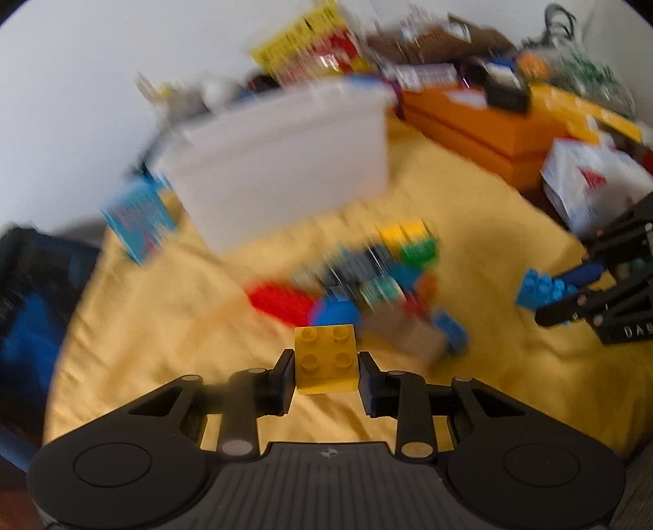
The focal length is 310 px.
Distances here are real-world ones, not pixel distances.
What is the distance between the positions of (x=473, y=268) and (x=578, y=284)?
0.364 ft

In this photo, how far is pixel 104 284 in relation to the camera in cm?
35.3

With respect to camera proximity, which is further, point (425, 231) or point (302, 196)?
point (302, 196)

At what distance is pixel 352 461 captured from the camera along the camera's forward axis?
0.057m

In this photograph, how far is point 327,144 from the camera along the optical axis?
0.979ft

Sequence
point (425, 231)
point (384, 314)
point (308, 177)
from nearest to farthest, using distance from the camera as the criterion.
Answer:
point (384, 314), point (425, 231), point (308, 177)

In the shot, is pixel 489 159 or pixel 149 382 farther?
pixel 489 159

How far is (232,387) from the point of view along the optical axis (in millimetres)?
91

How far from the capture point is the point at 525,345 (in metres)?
0.204

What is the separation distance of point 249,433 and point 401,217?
320mm

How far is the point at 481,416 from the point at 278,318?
218 millimetres

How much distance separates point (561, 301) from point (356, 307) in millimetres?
160

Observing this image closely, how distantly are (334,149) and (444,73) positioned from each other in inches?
14.71

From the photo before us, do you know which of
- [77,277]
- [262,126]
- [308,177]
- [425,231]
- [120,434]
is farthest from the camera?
[77,277]

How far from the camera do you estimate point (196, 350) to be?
0.266 meters

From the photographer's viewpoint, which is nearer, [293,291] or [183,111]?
[293,291]

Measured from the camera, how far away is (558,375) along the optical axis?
0.584 ft

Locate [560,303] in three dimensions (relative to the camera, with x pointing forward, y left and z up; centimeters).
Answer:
(16.3, -16.0, -0.8)

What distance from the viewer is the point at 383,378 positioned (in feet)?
0.356

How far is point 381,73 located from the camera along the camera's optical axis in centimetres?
55.5

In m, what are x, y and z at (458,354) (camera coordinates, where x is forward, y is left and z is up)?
(0.213, -0.101, -0.048)

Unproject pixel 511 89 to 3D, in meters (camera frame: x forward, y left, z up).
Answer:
(0.294, -0.255, 0.278)

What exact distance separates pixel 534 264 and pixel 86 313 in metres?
0.539
